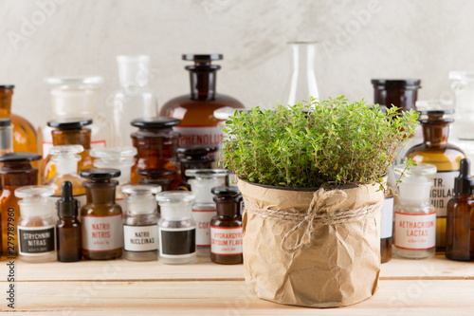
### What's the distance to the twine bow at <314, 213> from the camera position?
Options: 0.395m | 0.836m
0.836m

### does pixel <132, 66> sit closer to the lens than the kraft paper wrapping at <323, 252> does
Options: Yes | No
No

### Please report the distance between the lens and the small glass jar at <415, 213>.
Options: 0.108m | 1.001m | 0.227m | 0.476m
1.001m

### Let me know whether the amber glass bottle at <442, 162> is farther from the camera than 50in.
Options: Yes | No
No

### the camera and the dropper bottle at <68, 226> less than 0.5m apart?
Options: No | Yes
No

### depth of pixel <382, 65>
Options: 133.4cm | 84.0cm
133.4cm

